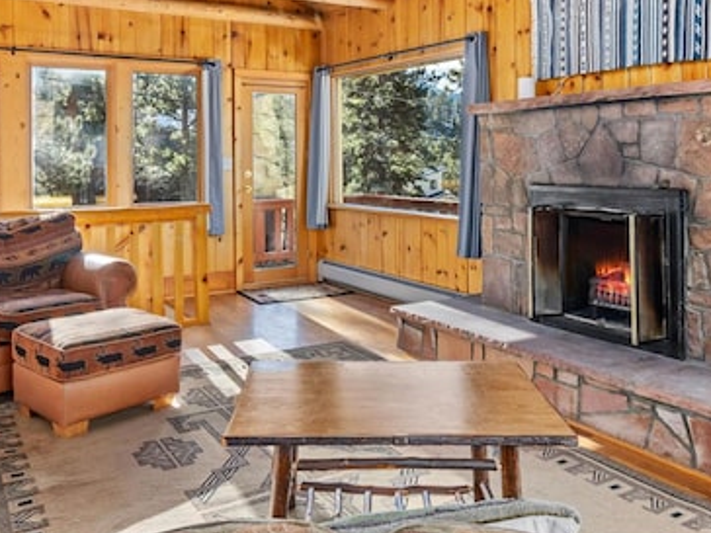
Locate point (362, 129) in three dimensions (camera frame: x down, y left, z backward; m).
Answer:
(-1.33, -0.06, -6.83)

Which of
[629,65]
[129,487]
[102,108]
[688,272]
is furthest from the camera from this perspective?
[102,108]

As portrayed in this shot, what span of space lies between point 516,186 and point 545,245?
16.8 inches

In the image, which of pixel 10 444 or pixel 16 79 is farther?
pixel 16 79

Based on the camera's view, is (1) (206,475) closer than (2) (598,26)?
Yes

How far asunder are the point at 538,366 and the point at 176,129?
172 inches

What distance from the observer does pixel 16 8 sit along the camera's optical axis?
570 centimetres

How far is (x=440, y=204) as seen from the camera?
5911mm

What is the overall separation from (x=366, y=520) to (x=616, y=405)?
8.02 feet

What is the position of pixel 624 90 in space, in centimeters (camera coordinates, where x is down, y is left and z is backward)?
(-89, -135, -356)

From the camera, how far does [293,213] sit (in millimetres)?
7349

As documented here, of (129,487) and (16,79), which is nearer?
(129,487)

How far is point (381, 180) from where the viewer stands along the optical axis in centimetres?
663

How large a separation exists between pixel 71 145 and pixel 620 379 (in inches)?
194

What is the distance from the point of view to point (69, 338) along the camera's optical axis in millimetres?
3276

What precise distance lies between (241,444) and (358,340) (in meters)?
3.11

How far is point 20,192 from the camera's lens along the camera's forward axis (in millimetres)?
5853

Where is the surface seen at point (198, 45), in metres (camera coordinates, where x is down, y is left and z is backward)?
(-2.07, 1.48, -6.57)

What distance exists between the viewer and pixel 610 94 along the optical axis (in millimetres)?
3597

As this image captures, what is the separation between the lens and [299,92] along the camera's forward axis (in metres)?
7.23

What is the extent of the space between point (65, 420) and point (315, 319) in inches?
106

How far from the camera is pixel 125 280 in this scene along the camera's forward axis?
425 cm

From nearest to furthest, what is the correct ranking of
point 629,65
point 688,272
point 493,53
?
point 688,272, point 629,65, point 493,53
